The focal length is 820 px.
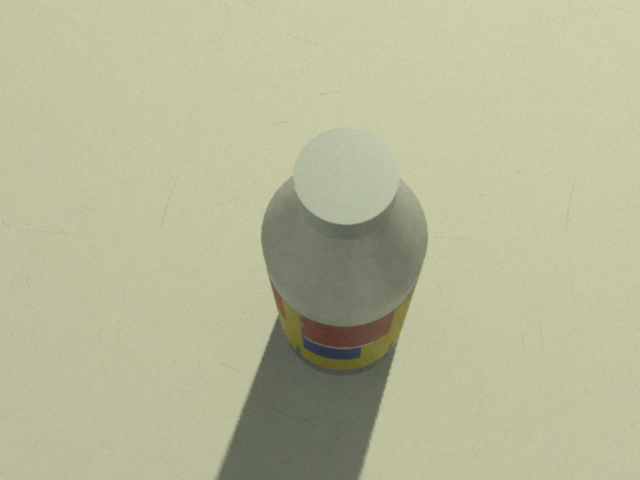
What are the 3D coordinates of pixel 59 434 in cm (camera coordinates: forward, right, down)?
(36.7, -11.7, 8.7)

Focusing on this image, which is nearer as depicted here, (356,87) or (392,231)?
(392,231)

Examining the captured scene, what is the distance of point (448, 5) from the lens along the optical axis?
43.9 cm

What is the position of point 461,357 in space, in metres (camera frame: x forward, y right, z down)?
(0.375, 0.065, 0.054)

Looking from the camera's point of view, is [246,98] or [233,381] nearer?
[233,381]

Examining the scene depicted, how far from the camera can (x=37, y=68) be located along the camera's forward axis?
0.43 meters

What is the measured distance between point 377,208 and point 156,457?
193 mm

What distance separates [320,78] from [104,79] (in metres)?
0.11

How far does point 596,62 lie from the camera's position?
1.396ft

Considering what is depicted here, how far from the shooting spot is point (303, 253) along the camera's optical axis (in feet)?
0.83

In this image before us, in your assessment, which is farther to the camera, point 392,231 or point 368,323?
point 368,323

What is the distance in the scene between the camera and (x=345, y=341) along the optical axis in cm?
30.5

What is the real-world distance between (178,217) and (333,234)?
7.13 inches

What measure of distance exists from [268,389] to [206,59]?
177mm

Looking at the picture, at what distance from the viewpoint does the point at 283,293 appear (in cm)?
27.7

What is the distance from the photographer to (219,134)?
0.41m

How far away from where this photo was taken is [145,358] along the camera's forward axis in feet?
1.24

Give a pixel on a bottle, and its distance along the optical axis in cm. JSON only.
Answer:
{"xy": [344, 251], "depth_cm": 24.7}
